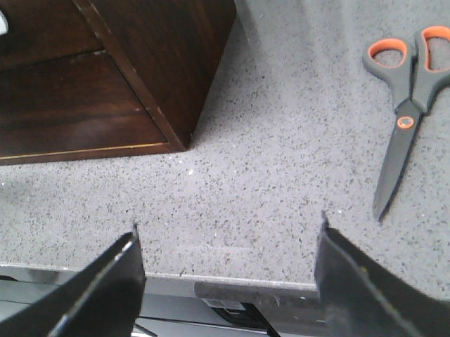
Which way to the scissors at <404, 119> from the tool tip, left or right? right
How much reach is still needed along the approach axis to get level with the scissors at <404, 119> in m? 0.150 m
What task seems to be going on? The gripper seems to be approaching items on a counter, perhaps to pick one up.
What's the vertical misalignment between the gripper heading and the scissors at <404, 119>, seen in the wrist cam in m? 0.010 m up
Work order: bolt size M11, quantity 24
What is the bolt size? M11
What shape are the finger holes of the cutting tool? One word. Oval
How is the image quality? The photo is evenly lit and fairly clear, though the gripper fingers look a bit blurry.
